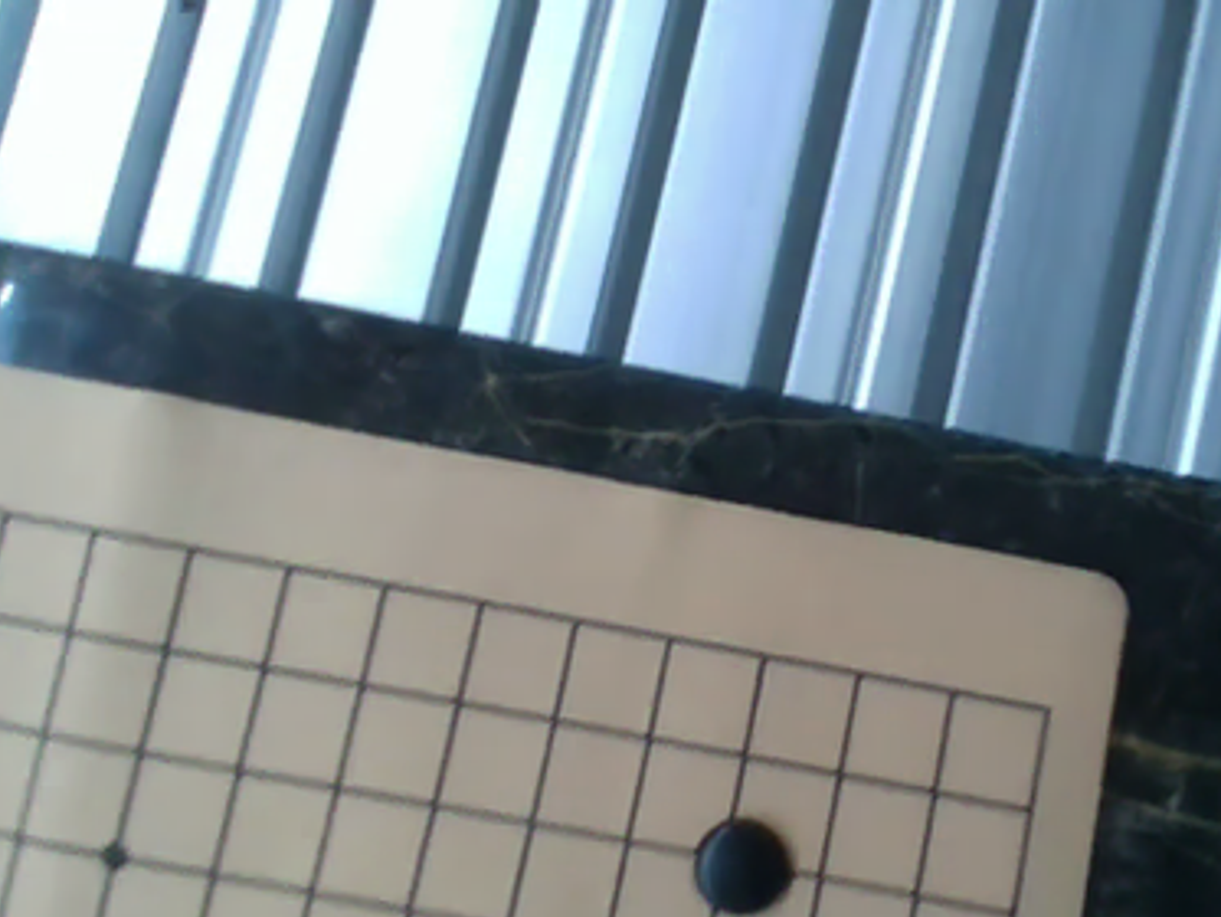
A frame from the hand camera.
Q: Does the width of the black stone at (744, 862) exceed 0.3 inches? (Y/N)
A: Y
